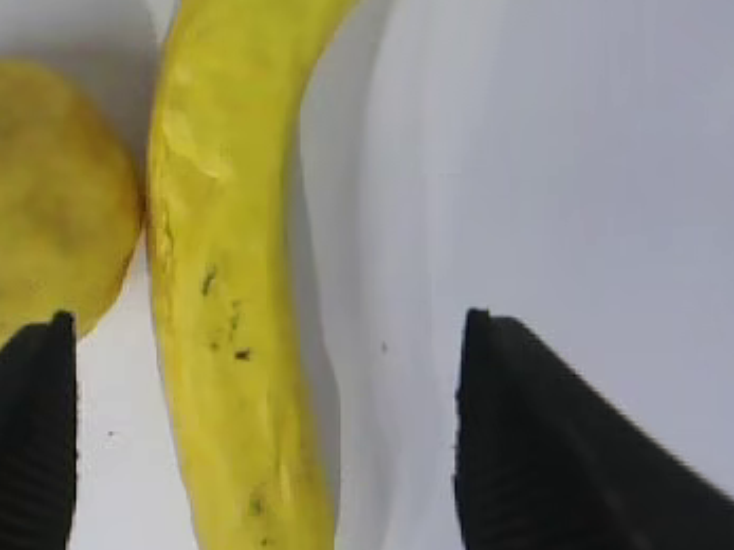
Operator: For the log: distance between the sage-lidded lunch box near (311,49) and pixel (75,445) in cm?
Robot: Sage-lidded lunch box not found.
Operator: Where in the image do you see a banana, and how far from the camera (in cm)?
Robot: (248,191), 22.1 cm
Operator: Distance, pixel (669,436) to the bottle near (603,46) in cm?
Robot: No bottle visible.
